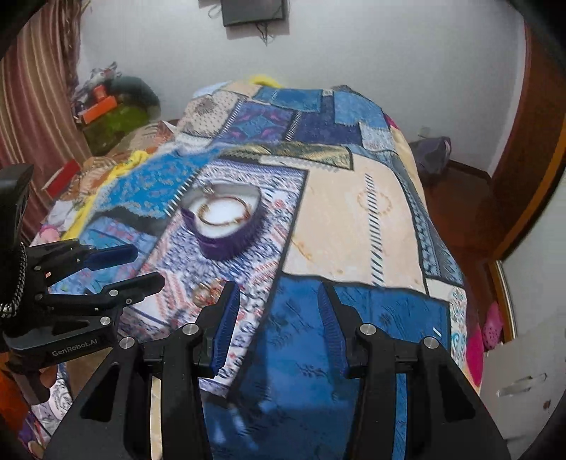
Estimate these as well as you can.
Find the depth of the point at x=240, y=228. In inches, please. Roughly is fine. 9
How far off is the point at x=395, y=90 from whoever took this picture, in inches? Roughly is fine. 43
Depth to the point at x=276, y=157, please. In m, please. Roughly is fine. 0.37
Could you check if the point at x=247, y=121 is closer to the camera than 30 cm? No
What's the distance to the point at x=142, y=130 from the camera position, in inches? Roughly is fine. 40
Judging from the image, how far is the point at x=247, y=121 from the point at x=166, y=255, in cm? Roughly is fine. 53
